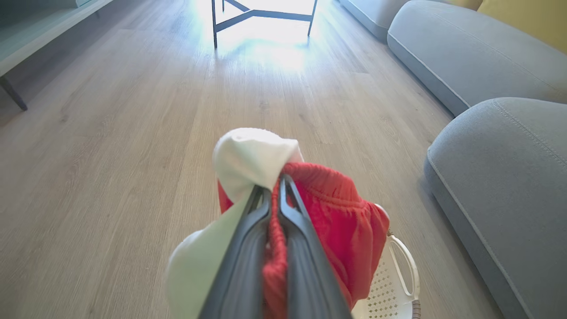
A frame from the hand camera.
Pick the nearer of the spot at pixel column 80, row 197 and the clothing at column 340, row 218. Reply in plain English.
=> Comparing how far the spot at pixel column 80, row 197 and the clothing at column 340, row 218 are from the camera, the nearer is the clothing at column 340, row 218.
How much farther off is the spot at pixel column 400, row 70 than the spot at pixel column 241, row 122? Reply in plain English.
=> The depth of the spot at pixel column 400, row 70 exceeds that of the spot at pixel column 241, row 122 by 20.3 in.
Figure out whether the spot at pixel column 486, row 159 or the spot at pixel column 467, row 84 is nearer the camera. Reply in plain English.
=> When the spot at pixel column 467, row 84 and the spot at pixel column 486, row 159 are compared by distance to the camera, the closer is the spot at pixel column 486, row 159.
